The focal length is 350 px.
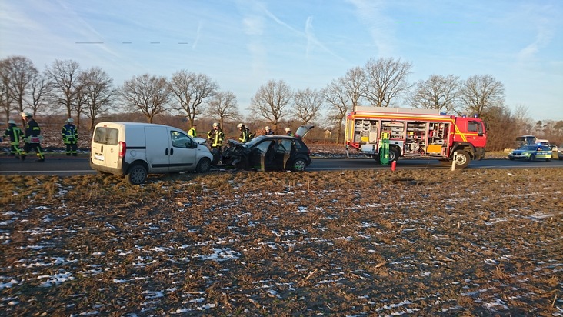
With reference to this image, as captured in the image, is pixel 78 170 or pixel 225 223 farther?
pixel 78 170

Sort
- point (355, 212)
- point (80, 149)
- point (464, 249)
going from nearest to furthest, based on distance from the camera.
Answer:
point (464, 249)
point (355, 212)
point (80, 149)

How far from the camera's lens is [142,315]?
129 inches

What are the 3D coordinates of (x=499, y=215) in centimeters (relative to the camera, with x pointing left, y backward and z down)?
(-493, -789, 130)

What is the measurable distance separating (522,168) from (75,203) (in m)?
22.0

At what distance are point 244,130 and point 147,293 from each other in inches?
537

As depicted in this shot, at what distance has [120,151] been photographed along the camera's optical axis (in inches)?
359

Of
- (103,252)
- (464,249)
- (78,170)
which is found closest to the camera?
(103,252)

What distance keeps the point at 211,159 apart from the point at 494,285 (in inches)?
364

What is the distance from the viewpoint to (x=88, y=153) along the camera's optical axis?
1792 cm

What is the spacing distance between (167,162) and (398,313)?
838cm

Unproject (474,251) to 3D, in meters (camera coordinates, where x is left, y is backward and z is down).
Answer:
(-3.05, -5.52, 1.47)

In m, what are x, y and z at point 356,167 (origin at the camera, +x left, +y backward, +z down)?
(-3.70, -17.23, 0.44)

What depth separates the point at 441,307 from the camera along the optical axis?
12.1ft

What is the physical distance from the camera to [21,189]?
26.1ft

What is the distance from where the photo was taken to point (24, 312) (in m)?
3.20

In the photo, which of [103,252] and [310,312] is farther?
[103,252]

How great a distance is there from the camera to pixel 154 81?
57.3 meters

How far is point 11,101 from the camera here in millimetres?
46844

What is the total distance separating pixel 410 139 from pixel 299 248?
599 inches

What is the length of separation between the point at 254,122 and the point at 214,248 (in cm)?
4959

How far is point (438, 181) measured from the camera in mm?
12680

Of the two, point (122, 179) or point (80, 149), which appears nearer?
point (122, 179)
